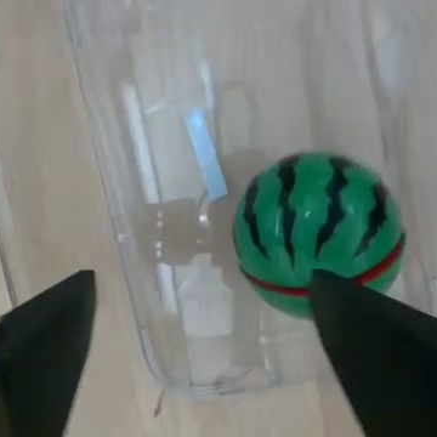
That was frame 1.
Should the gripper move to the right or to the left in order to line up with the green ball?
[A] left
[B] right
B
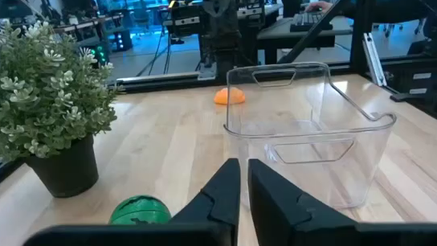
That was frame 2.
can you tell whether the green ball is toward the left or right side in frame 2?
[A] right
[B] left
B
